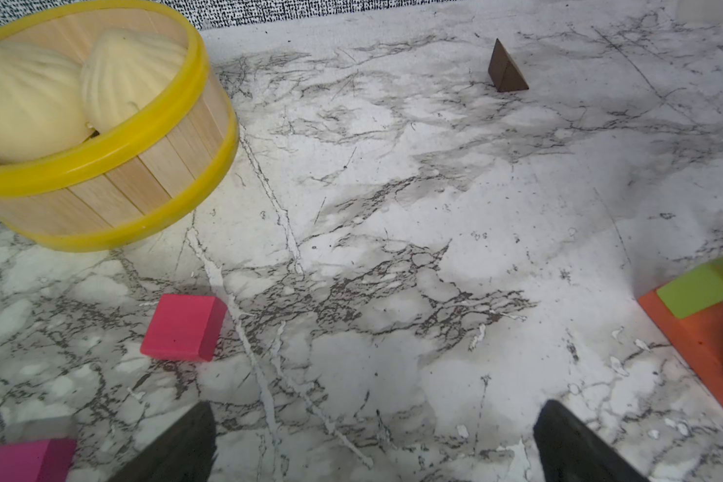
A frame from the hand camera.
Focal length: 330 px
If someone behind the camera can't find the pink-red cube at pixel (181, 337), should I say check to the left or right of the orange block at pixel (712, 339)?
left
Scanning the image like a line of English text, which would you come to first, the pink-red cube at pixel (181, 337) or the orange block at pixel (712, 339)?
the pink-red cube
